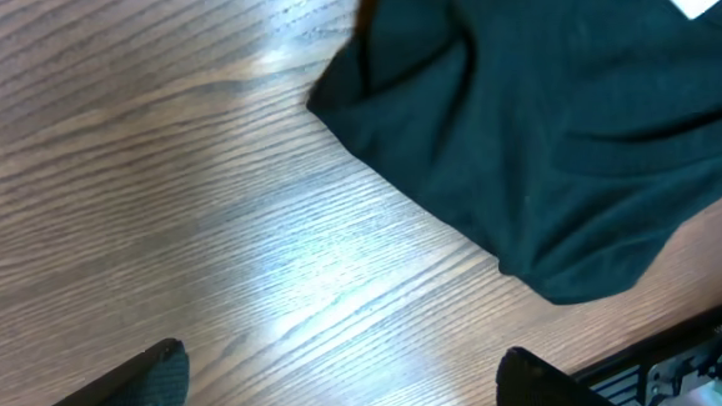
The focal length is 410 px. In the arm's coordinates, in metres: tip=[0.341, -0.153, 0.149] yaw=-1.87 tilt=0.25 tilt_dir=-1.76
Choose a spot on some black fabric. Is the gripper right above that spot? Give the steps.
Black fabric: at (540, 109)
Spot straight below the gripper: (278, 166)
Error right in the picture ≈ 0.167 m
Error up in the picture ≈ 0.028 m
Picture right, in the arm's axes = (cos(yaw), sin(yaw)) = (cos(-1.87), sin(-1.87)) = (-0.295, -0.956)
Picture up, in the arm's axes = (-sin(yaw), cos(yaw)) = (0.956, -0.295)
Move = error right × picture right + error up × picture up = 0.167 × (-0.295, -0.956) + 0.028 × (0.956, -0.295) = (-0.022, -0.168) m
New position = tip + move = (0.341, -0.153) + (-0.022, -0.168) = (0.319, -0.321) m
Length of the move = √((-0.022)² + (-0.168)²) = 0.169 m
Lined up (within 0.02 m)? 0.169 ≥ 0.02, so no
